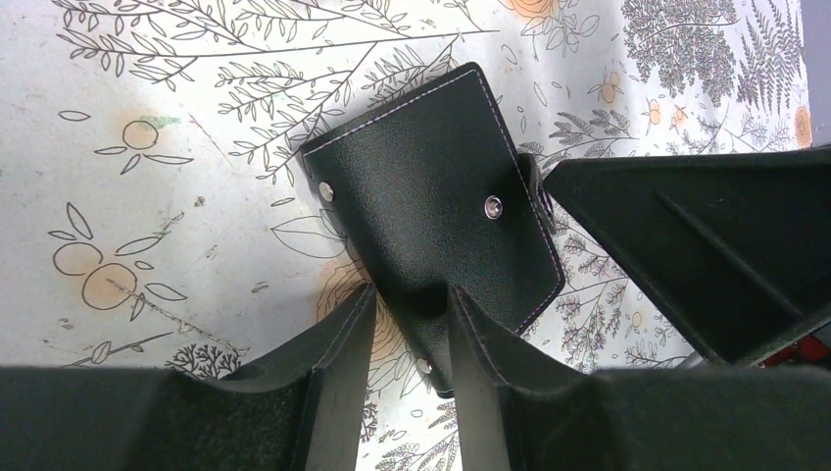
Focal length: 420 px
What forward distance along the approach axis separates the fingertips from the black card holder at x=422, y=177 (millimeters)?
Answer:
~29 millimeters
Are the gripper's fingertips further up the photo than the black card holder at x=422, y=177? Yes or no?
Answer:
no
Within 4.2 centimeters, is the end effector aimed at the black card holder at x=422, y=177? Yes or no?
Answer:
yes
